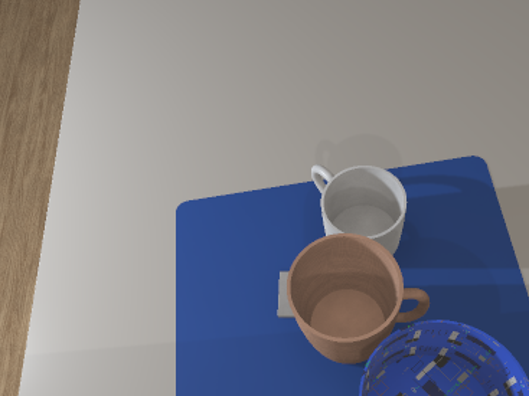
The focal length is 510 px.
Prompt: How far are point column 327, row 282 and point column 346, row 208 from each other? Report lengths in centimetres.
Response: 10.8 cm

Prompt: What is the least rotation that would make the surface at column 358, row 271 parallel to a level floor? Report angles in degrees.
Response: 86°

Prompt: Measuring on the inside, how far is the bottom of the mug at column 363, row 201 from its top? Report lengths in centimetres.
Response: 7.8 cm

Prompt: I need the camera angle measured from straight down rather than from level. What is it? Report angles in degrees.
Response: 32°

